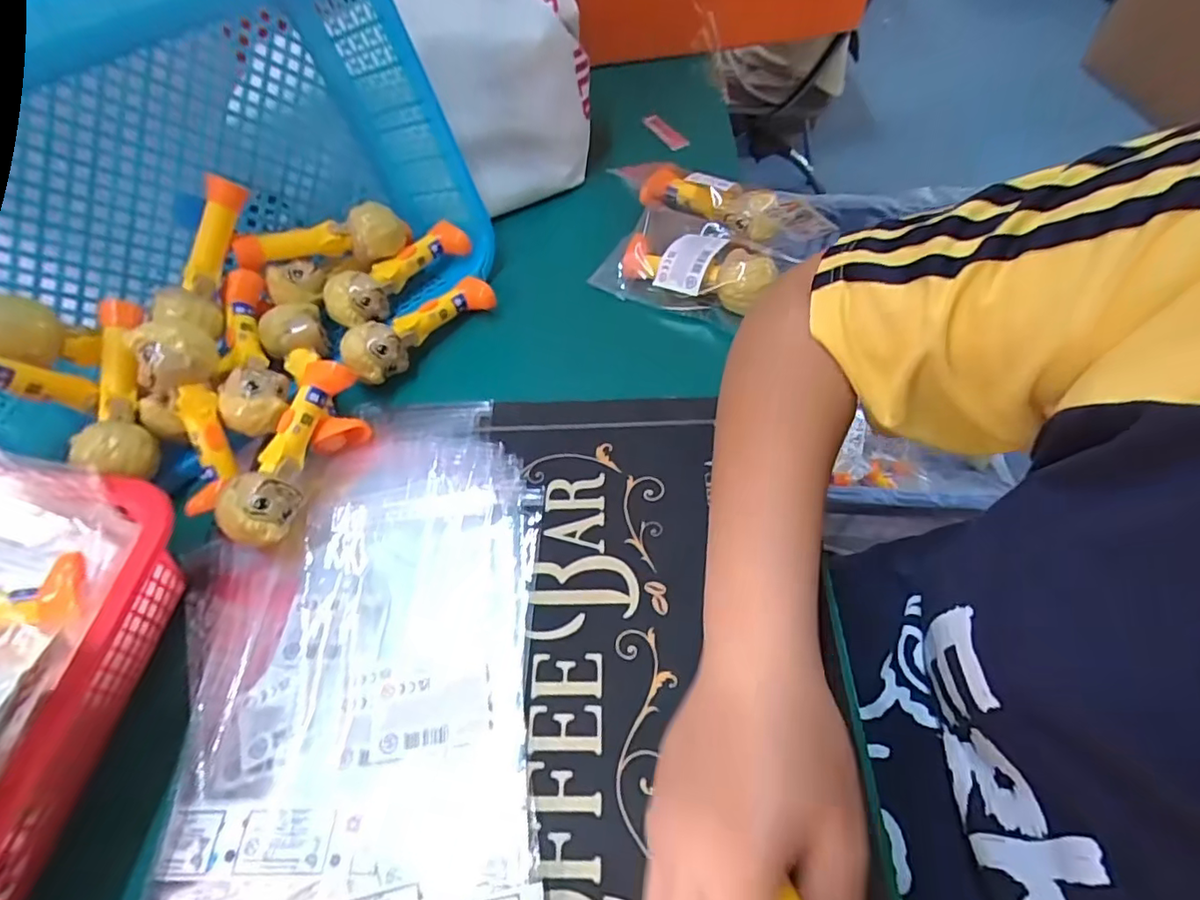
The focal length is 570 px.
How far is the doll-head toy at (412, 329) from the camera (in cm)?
43.5
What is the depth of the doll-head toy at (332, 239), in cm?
44.1
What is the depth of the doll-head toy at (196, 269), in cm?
39.3
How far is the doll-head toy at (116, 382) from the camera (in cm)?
36.9
